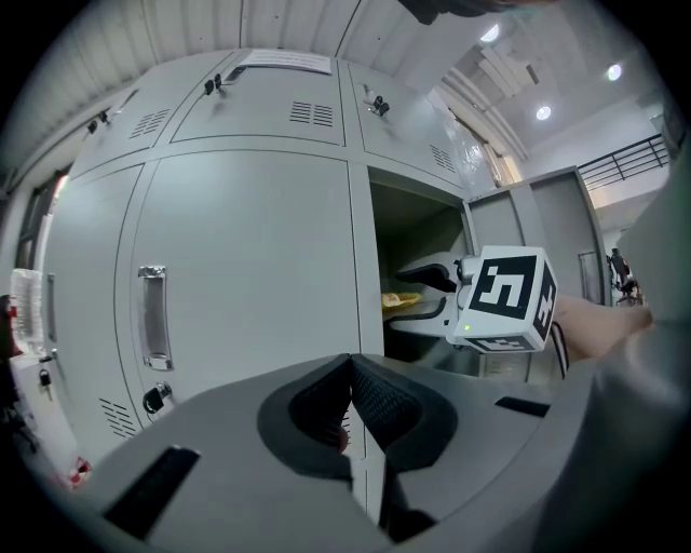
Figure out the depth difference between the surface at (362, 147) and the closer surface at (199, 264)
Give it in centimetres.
The gap is 8.2 cm.
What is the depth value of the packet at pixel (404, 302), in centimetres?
Roughly 23.2 cm from the viewpoint.
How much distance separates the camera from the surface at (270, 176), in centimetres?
Roughly 16.1 cm from the viewpoint.
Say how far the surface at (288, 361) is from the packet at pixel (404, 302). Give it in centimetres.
Just about 17.3 cm.
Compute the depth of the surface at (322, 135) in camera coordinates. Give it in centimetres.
Around 19.0 cm.
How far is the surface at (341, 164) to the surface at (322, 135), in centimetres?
That's roughly 6.0 cm.
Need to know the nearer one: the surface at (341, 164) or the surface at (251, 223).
Pretty sure it's the surface at (251, 223).
